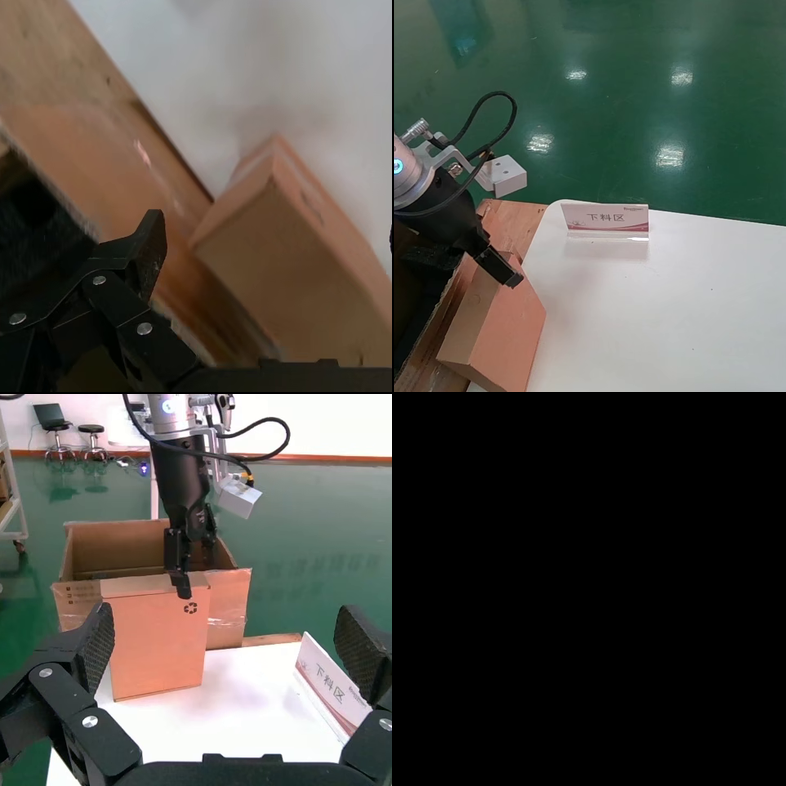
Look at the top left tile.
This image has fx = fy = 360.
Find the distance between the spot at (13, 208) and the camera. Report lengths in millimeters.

385 mm.

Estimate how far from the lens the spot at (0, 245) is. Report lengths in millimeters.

391 mm.

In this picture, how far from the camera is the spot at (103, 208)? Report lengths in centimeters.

22.8 cm.

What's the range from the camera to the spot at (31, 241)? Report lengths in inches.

14.9 in.

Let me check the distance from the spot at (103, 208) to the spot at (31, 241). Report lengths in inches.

7.4 in.

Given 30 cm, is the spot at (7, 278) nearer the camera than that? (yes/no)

No.

